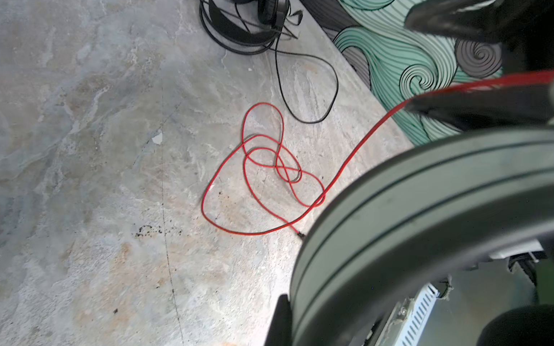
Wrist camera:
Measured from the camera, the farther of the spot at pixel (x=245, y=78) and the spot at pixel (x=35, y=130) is the spot at pixel (x=245, y=78).
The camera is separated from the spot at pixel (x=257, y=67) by 55.1cm.
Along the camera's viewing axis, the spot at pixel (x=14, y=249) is 30.5cm out.
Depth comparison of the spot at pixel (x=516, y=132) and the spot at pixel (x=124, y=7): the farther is the spot at pixel (x=124, y=7).
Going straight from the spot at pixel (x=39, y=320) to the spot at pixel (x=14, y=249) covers 8.2cm.
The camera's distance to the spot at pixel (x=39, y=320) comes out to 29.1cm.
